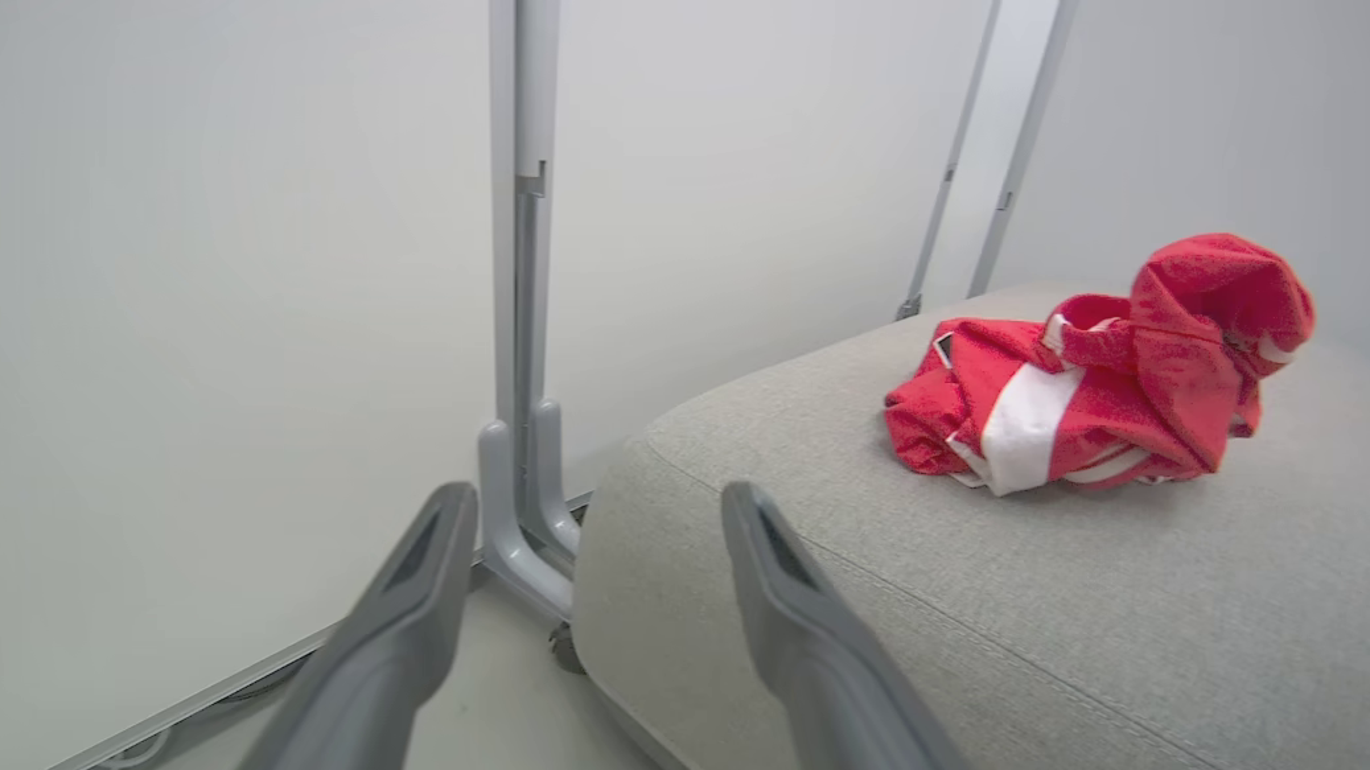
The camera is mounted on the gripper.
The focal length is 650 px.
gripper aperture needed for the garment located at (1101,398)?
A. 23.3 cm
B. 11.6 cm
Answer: B.
